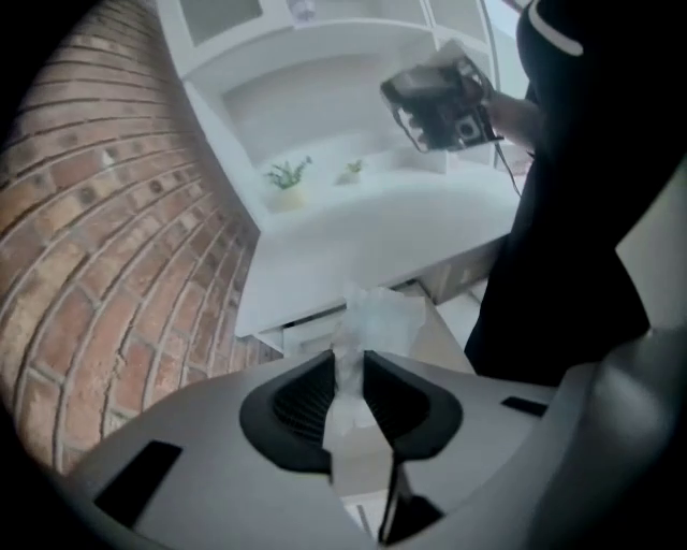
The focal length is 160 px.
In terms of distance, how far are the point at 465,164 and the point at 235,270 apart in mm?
1030

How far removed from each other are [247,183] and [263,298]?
15.77 inches

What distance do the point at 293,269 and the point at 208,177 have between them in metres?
0.516

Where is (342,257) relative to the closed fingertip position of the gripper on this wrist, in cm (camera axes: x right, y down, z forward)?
(-1.3, -8.7, 19.4)

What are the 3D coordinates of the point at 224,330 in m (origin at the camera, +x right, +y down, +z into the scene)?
(-0.307, 0.141, 0.344)

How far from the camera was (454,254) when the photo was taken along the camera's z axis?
0.813 ft

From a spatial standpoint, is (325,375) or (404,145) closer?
(325,375)

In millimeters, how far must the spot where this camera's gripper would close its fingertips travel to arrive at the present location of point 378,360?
21

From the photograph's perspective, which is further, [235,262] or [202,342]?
[235,262]

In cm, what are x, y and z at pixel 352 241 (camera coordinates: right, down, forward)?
(1.4, -7.0, 33.1)

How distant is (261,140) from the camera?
48.3 cm

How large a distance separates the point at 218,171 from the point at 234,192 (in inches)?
4.63

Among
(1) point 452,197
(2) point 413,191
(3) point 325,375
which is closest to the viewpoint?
(3) point 325,375

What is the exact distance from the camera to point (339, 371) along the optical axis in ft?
0.344

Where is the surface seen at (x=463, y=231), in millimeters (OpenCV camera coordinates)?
(235, -87, 277)

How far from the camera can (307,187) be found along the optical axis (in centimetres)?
65.1

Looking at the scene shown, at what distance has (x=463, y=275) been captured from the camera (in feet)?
0.980

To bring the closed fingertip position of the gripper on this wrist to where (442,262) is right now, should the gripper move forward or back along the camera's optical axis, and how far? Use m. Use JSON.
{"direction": "forward", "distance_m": 0.139}

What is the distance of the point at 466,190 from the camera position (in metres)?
0.386

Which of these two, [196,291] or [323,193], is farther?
[323,193]

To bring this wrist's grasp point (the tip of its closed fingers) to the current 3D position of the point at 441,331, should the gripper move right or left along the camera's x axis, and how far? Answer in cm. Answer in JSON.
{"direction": "right", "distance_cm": 18.1}

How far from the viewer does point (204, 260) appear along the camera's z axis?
348mm

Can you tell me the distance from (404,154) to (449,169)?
214mm

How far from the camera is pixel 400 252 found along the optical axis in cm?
27.8

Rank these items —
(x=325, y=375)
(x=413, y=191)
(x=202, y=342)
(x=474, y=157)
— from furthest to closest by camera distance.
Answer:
1. (x=474, y=157)
2. (x=413, y=191)
3. (x=202, y=342)
4. (x=325, y=375)

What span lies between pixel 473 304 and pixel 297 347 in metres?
1.203

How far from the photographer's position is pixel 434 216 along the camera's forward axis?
1.077 ft
